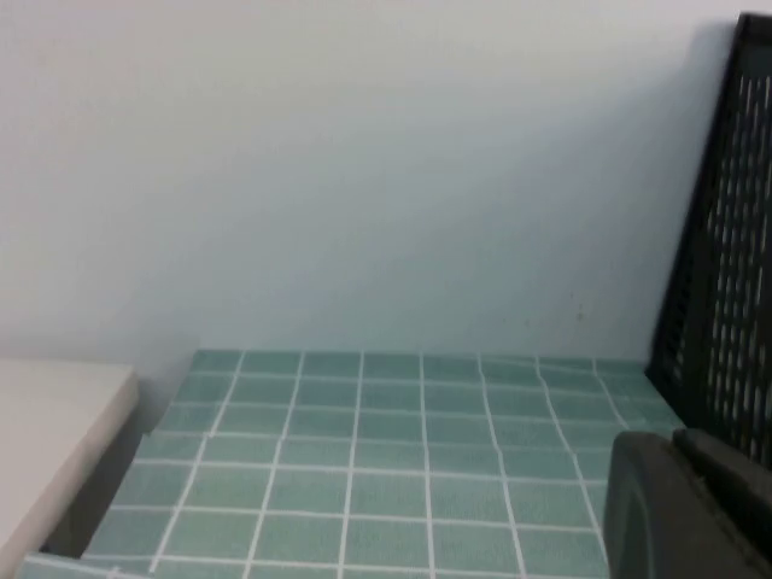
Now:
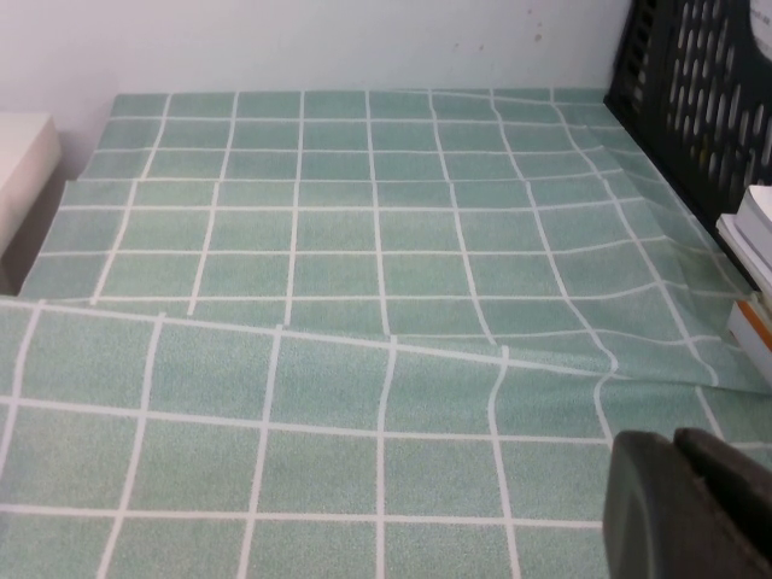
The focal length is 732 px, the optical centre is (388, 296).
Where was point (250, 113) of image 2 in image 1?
[314, 372]
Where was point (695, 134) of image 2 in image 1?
[734, 418]
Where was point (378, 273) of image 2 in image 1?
[428, 543]
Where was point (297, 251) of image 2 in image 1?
[350, 515]
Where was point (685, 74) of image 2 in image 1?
[721, 362]
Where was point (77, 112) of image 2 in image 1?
[159, 364]
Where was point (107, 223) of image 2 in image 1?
[176, 478]
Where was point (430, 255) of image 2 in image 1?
[479, 526]
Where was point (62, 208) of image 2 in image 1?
[136, 461]
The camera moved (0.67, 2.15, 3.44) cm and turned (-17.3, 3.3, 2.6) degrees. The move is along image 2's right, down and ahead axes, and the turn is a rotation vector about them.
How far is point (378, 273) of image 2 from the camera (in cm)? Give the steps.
Same point in image 1: (428, 543)
Lens distortion: small
Without the rotation = (428, 543) rotated by (17.3, -3.3, -2.6) degrees = (390, 312)
Disparity in y = 312 - 273 = 39 px
Pixels from centre = 312 - 296 = 16 px
Depth = (focal length × move down - pixels from centre × move ahead) / disparity = (732 × 2.15 - 16 × 3.44) / 39 = (1573.8 - 55.04) / 39 = 1518.76 / 39 = 38.9 cm
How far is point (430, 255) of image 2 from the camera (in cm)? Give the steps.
Same point in image 1: (479, 526)
Lens distortion: small
Without the rotation = (479, 526) rotated by (17.3, -3.3, -2.6) degrees = (438, 294)
Disparity in y = 294 - 255 = 39 px
Pixels from centre = 294 - 296 = -2 px
Depth = (focal length × move down - pixels from centre × move ahead) / disparity = (732 × 2.15 - (-2) × 3.44) / 39 = (1573.8 - (-6.88)) / 39 = 1580.68 / 39 = 40.5 cm
